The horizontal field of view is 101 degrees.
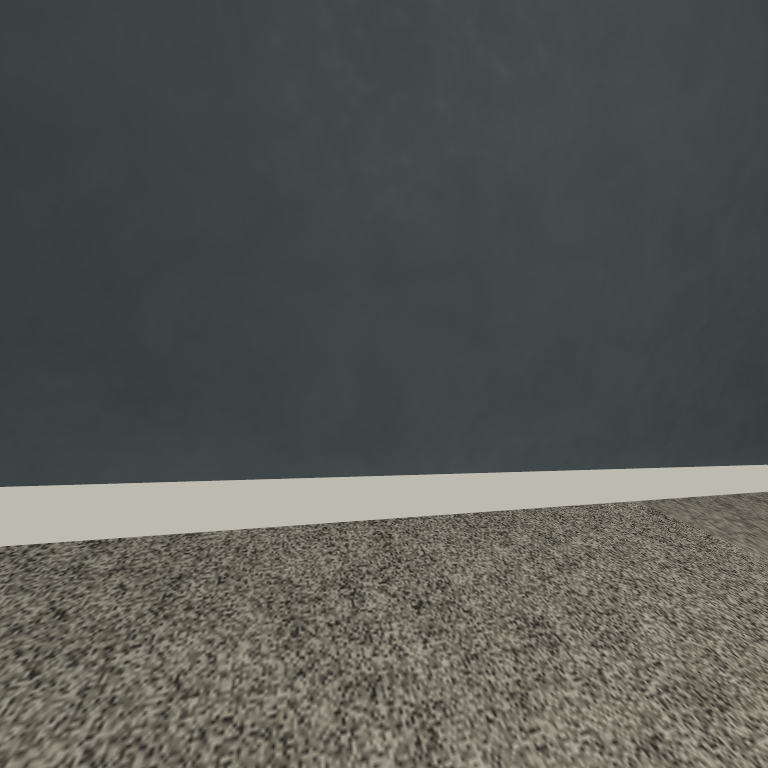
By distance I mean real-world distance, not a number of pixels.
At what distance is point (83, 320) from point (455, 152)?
1.41 meters

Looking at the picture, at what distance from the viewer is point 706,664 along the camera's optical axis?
76.8cm

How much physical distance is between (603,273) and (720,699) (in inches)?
59.18

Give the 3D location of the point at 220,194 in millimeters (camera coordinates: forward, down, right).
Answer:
(1025, -614, -529)

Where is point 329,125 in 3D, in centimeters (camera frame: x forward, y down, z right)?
(106.1, -86.6, -18.3)

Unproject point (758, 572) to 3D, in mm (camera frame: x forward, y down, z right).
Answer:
(1128, 672, 1335)

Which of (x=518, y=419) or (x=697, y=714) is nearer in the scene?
(x=697, y=714)

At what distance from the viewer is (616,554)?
112.5cm

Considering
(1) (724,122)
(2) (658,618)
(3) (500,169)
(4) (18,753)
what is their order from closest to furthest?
(4) (18,753) < (2) (658,618) < (3) (500,169) < (1) (724,122)

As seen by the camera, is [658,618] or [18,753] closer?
[18,753]

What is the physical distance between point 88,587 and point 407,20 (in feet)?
6.19

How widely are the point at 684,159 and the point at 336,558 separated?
227.0 centimetres

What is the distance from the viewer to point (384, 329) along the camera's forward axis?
1.29 m

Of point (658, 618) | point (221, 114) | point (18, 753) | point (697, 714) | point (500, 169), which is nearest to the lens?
point (18, 753)

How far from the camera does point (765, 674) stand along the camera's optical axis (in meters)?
0.76

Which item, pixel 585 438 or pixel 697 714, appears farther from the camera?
pixel 585 438

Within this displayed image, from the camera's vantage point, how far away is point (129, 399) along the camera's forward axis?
1.10 metres

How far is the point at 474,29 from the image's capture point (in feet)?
3.64

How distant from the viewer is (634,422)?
72.08 inches

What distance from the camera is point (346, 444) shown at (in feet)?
4.48

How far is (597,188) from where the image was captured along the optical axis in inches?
54.88

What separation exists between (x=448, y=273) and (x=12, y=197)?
137.8 centimetres

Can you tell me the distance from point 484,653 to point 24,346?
1.55 m
